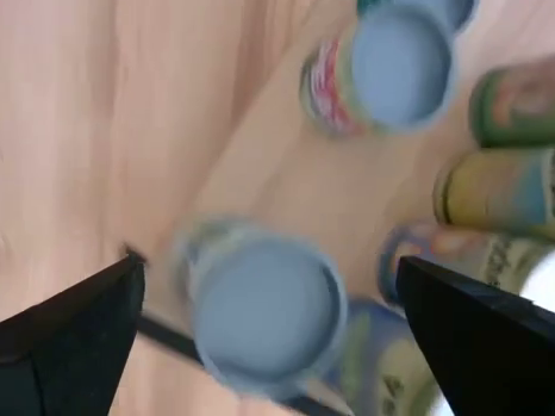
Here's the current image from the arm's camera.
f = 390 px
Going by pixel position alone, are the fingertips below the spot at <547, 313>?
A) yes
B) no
B
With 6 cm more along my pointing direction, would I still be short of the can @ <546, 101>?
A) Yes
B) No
A
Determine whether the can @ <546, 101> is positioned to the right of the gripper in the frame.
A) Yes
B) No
A
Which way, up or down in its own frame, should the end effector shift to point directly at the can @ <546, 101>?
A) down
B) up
B
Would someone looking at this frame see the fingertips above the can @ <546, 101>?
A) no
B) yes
A
